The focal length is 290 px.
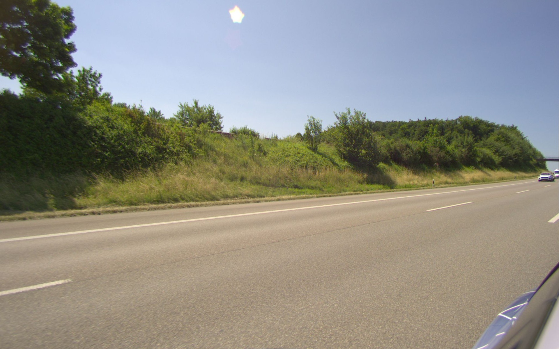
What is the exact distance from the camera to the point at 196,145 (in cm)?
2084

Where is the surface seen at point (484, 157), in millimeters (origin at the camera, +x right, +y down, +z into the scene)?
(52193, -3387, 72126)

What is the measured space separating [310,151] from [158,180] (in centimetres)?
1585

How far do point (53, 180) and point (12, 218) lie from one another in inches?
187

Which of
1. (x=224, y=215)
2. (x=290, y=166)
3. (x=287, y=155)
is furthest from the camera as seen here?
(x=287, y=155)

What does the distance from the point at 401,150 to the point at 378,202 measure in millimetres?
29585

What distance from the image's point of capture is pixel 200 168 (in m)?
18.8

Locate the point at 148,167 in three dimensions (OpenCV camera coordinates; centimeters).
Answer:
(-739, -22, 1678)

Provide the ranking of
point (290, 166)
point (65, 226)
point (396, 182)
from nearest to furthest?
1. point (65, 226)
2. point (290, 166)
3. point (396, 182)

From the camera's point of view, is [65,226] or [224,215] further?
[224,215]

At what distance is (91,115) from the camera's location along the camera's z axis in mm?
16474

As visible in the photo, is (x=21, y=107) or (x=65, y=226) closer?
(x=65, y=226)

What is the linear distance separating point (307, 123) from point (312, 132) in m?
1.10

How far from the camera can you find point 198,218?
9506 mm

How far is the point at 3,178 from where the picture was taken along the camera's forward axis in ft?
41.2

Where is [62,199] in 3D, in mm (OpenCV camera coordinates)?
(-8899, 1128, 12048)

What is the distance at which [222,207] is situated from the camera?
12.6 meters

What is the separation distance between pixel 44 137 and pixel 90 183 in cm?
319

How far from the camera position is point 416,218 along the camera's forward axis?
9.43 metres

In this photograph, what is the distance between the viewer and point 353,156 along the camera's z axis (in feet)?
104

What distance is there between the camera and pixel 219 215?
1018cm

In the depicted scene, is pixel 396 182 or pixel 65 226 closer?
pixel 65 226

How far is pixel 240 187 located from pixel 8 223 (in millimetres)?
11581
